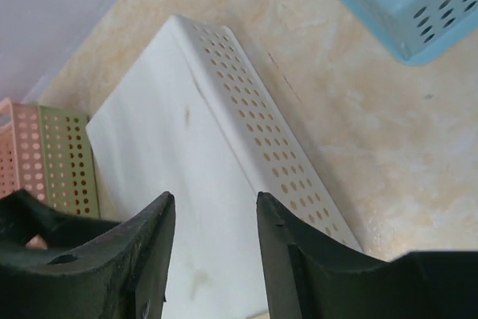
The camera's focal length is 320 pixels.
[request] With the white basket at x=191, y=126 as the goal, is the required motion of the blue container at x=419, y=5 to the left or to the right in the image?
A. right
B. left
[reply] B. left
[request] The white basket at x=191, y=126 is the goal; which way does the blue container at x=419, y=5 move relative to the camera: farther or closer?
A. closer
B. farther
[reply] B. farther
[request] What vertical direction in the picture is the blue container at x=419, y=5 from the white basket at x=191, y=126, up or down?
A. down
B. up
[reply] B. up
